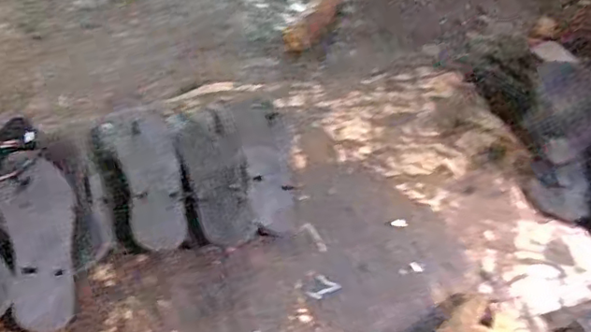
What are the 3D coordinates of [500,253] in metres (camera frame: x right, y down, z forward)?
(0.254, 0.113, 0.747)

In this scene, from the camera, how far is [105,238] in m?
0.70

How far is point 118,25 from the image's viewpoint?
1111 millimetres

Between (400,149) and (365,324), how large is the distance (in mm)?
301

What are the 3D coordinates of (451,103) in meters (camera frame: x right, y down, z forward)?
(0.240, -0.096, 0.951)

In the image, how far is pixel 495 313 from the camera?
671 mm

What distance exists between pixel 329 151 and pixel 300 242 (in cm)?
16.9

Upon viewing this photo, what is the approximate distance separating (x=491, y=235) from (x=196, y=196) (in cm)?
38.4

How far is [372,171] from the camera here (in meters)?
0.83

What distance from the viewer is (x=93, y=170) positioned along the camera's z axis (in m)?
0.75

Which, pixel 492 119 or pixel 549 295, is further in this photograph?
pixel 492 119

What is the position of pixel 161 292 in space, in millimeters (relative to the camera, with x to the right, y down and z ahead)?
(-168, 159, 677)

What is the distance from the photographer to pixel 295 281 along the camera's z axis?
2.282 feet

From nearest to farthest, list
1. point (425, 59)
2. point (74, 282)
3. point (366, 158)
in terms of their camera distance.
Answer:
point (74, 282), point (366, 158), point (425, 59)

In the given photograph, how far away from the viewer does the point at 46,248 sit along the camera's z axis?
0.65m

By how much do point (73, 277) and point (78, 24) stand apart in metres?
0.65

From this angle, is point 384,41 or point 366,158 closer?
point 366,158

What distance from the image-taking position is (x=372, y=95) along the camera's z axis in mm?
949

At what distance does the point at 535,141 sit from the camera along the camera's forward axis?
0.92m

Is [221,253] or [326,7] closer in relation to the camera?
[221,253]

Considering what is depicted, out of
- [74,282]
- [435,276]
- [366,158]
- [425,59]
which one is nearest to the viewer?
[74,282]

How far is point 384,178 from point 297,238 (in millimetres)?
170

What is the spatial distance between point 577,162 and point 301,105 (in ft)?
1.33
